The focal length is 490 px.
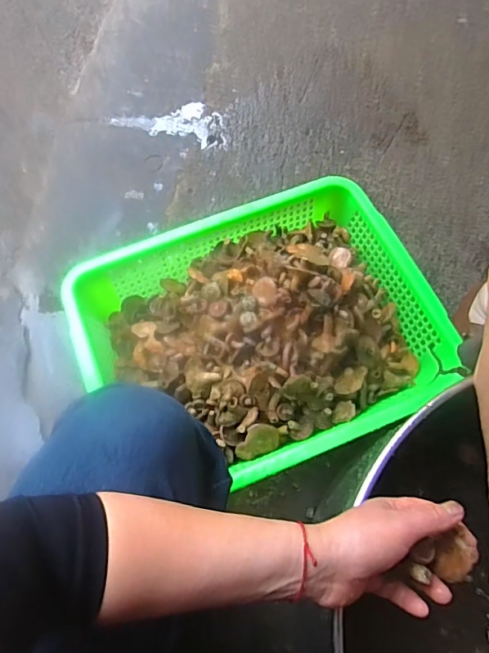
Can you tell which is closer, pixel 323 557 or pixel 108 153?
pixel 323 557

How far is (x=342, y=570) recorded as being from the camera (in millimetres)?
352

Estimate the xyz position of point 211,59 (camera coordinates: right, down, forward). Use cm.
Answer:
(-7.5, -60.7, 111.0)

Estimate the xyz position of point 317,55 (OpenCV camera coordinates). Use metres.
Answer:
(0.167, -0.618, 1.114)

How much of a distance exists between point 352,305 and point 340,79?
631mm

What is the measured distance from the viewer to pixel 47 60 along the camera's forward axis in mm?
1163

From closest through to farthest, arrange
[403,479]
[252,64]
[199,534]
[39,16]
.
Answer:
[199,534]
[403,479]
[252,64]
[39,16]

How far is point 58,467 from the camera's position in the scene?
380mm

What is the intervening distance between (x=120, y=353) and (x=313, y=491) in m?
0.365

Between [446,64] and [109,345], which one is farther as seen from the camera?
[446,64]

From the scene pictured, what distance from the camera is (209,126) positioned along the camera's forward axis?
1.029 metres

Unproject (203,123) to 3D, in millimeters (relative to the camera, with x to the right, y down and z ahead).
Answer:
(-87, -428, 1030)

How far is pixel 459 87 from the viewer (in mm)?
1095

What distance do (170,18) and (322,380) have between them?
3.227 feet

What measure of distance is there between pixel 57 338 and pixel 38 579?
0.609 m

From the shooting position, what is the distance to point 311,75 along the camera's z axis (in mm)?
1084

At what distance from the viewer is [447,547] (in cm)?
39.2

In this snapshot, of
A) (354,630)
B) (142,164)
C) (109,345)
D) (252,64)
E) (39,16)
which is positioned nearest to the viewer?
(354,630)

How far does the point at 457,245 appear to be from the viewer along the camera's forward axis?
0.918 metres

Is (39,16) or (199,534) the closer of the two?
(199,534)

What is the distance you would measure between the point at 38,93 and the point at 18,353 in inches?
25.67

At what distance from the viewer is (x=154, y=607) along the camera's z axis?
326 mm

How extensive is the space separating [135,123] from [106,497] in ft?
2.898
